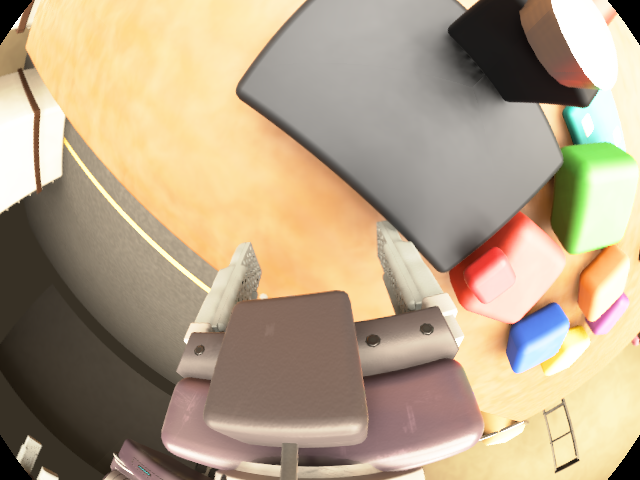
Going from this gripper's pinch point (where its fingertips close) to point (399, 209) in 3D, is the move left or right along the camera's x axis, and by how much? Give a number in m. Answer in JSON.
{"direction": "right", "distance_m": 0.047}

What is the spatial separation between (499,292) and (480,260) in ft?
0.08

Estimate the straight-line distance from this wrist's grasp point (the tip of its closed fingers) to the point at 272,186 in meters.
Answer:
0.06

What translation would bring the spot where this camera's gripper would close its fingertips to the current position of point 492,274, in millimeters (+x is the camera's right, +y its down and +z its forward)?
(100, 13, -58)

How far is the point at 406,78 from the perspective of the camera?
8.3cm

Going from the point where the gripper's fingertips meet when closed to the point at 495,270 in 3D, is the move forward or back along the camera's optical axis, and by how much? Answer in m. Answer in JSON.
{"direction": "back", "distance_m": 0.060}

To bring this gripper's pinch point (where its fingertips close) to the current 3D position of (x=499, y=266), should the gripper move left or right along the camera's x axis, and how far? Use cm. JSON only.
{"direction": "right", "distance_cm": 10.3}

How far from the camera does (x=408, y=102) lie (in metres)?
0.09

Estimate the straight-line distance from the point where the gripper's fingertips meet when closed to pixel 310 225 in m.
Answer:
0.04

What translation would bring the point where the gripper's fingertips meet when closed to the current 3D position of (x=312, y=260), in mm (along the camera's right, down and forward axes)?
(-4, 13, 50)

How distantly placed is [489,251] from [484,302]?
33mm

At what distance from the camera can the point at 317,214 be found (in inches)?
7.24

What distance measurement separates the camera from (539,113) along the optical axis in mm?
70

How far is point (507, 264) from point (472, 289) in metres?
0.03

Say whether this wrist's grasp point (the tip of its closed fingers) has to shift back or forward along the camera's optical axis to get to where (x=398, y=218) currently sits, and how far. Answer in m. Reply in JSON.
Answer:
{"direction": "back", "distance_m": 0.036}

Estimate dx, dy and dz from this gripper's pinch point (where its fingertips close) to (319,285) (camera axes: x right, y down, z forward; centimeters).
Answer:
(0.3, 4.0, 6.5)

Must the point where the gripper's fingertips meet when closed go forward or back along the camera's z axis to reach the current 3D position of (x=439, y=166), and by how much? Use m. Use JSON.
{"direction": "back", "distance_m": 0.055}

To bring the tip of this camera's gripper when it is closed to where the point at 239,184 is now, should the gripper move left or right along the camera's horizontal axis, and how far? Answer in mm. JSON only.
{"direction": "left", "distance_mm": 65}

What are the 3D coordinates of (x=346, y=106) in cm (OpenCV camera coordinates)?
(1.3, -6.5, 9.6)

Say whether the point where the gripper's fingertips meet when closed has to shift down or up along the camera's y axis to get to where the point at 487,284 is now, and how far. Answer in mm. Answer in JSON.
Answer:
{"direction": "down", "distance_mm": 20}
